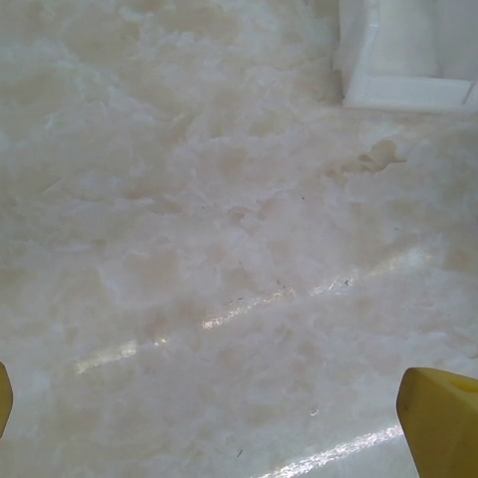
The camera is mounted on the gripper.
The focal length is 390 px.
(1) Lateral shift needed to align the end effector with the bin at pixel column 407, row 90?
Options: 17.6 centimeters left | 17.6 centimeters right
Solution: 17.6 centimeters right
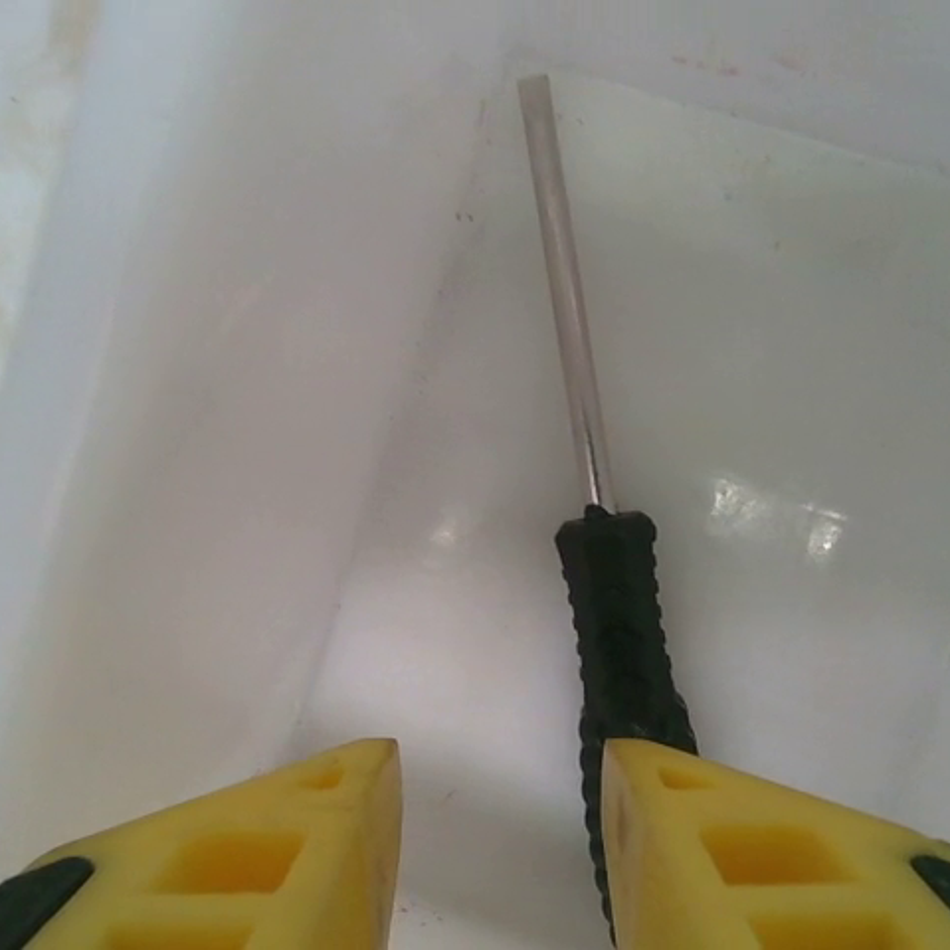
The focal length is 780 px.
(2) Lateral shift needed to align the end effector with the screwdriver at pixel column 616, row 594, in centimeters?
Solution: 1.8 centimeters right
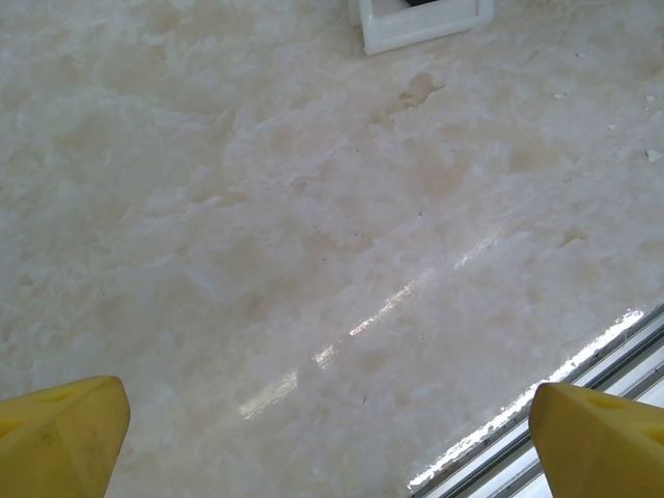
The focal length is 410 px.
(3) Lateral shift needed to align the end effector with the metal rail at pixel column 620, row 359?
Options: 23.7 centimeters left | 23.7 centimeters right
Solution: 23.7 centimeters right
